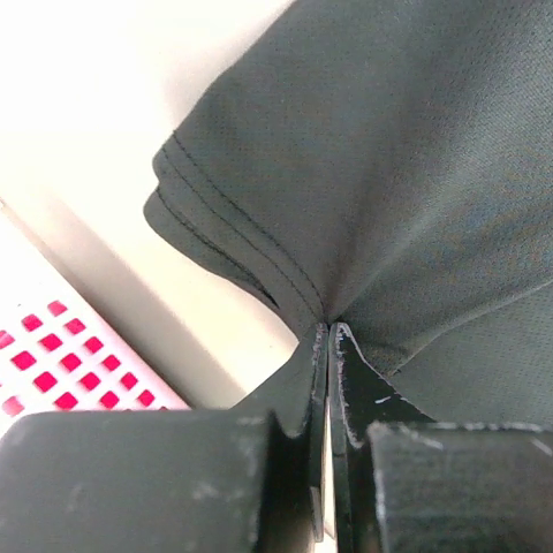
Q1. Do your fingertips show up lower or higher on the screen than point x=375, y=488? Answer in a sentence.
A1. The fingertips are higher in the photo.

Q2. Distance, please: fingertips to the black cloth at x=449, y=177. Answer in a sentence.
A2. The straight-line distance between the gripper tips and the black cloth at x=449, y=177 is 63 millimeters.

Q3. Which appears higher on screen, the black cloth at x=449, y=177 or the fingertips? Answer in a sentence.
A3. In the photo, the black cloth at x=449, y=177 appears higher than the fingertips.

